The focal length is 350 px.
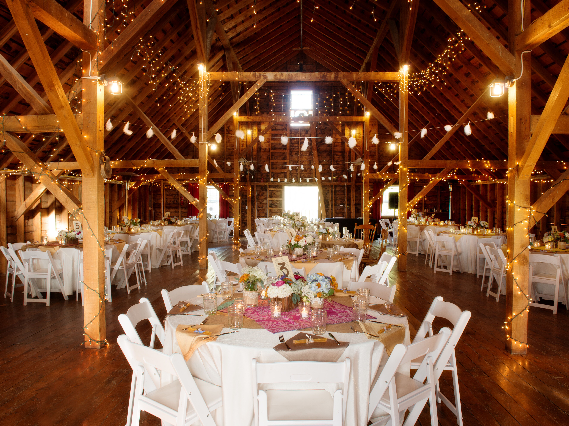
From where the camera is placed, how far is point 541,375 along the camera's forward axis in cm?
323

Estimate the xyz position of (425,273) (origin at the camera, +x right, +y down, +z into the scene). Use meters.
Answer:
(3.16, 1.35, 7.79)

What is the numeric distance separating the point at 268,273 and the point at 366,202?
811 centimetres

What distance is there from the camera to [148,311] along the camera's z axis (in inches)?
106

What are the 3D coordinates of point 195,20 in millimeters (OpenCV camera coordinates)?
(-1895, -4134, 7638)

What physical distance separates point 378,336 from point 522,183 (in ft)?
9.46

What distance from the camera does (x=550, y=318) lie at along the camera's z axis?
15.7ft

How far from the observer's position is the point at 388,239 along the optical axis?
43.3ft

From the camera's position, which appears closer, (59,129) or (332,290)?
(332,290)

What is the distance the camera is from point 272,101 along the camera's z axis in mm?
15607

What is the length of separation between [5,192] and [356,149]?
11658 mm

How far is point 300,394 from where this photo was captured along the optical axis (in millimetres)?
2119

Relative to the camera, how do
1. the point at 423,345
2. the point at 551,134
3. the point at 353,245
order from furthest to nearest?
the point at 353,245 > the point at 551,134 > the point at 423,345

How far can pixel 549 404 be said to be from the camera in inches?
109

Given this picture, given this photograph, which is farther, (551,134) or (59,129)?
(551,134)

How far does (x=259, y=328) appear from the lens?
2.34 metres

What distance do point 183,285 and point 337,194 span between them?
1206cm

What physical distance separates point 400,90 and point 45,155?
335 inches

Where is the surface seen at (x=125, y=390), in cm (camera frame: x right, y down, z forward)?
(-135, 151, 304)

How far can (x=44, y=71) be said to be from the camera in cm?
347

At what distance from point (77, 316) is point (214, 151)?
1176 cm

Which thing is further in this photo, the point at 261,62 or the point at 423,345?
the point at 261,62

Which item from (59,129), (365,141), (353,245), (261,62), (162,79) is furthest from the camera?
(261,62)
